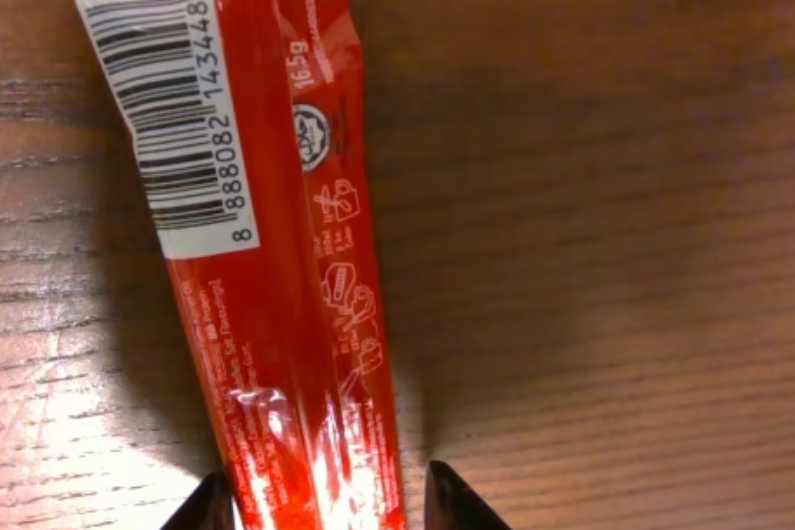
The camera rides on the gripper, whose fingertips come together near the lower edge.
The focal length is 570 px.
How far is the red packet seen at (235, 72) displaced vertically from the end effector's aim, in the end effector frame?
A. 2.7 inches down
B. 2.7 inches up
B
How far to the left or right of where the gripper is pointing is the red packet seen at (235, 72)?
0.4 inches to the left
